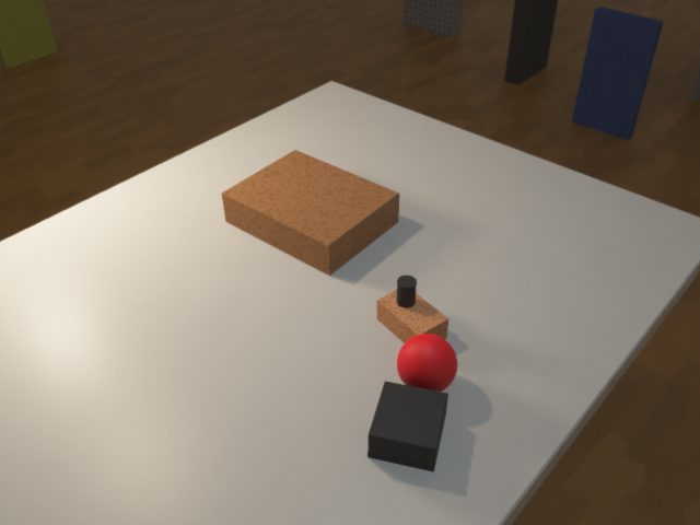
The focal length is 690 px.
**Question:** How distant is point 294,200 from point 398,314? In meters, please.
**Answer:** 0.22 meters

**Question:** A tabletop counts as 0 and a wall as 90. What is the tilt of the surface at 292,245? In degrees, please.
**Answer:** 90 degrees

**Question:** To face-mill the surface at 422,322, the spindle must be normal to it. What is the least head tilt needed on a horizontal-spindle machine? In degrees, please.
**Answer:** 90 degrees

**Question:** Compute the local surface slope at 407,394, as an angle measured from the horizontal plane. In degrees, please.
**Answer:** 0 degrees

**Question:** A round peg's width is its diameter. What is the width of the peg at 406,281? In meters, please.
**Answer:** 0.02 meters

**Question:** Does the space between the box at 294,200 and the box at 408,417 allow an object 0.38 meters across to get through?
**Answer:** No

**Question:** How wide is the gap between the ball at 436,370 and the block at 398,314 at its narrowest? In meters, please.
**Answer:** 0.01 meters

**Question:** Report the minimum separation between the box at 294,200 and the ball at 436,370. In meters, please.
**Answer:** 0.16 meters

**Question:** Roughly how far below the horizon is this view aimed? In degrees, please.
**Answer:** 39 degrees

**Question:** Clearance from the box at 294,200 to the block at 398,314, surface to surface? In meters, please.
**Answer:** 0.09 meters

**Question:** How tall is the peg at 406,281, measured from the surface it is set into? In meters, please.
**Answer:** 0.03 meters

